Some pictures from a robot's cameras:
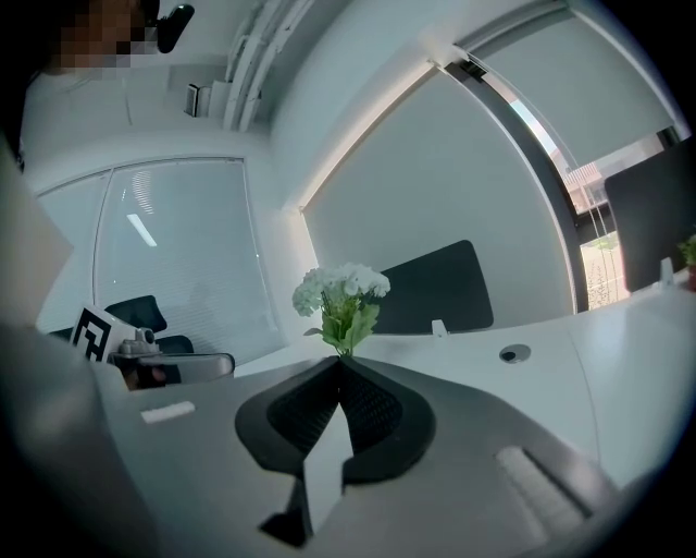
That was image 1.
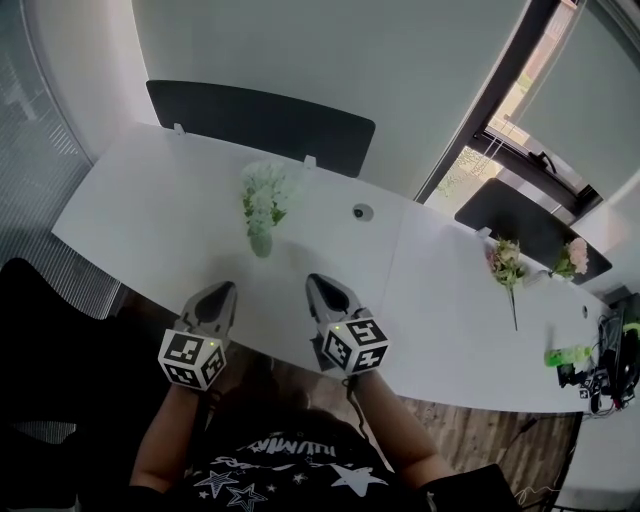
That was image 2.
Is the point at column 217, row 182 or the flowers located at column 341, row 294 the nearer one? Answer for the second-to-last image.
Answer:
flowers located at column 341, row 294
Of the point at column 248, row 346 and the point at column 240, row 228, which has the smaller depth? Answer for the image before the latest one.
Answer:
point at column 248, row 346
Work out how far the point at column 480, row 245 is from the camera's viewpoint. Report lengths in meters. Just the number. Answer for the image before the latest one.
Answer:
0.447
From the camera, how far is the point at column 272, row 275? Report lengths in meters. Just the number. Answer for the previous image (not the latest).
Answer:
1.051
